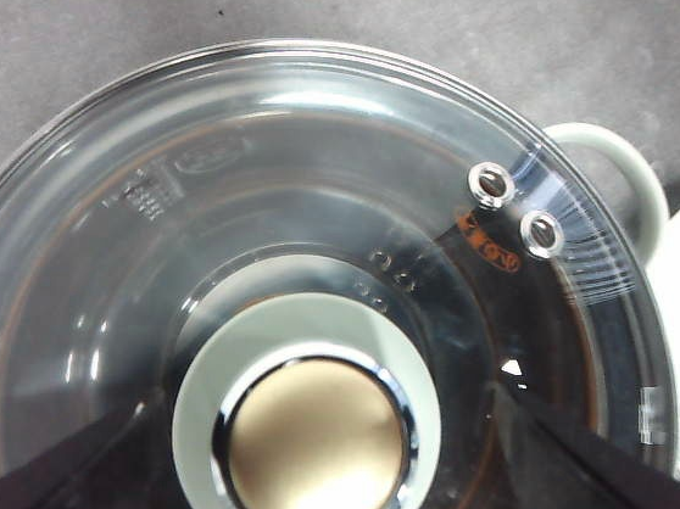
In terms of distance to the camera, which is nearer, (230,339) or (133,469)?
(133,469)

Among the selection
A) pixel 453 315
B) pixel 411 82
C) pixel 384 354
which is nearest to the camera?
pixel 384 354

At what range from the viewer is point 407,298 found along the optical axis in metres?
0.279

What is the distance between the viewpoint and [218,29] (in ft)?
1.099

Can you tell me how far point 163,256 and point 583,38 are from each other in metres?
0.293

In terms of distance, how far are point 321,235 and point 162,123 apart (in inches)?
4.01

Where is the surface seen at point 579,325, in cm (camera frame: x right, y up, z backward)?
(8.7, -2.6, -20.2)

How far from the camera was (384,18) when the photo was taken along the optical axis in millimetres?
346

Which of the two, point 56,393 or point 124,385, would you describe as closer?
point 56,393

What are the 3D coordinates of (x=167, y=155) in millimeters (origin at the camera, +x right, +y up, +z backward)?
(-61, 35, -196)

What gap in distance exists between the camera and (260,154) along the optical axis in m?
0.215

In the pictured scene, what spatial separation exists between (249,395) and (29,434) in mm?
123

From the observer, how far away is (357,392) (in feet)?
0.406

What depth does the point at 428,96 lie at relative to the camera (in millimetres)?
187

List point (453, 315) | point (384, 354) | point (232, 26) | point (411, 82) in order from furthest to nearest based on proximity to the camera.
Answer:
point (232, 26), point (453, 315), point (411, 82), point (384, 354)

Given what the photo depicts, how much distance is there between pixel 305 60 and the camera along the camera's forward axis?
186mm

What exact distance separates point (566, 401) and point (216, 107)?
17.1 cm

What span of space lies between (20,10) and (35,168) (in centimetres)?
21.2

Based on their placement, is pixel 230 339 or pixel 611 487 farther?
pixel 230 339

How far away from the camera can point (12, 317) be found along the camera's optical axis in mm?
183

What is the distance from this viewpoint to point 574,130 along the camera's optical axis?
0.706ft

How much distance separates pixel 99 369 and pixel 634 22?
0.375 metres

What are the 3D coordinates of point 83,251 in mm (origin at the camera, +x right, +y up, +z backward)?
(-93, 1, -201)
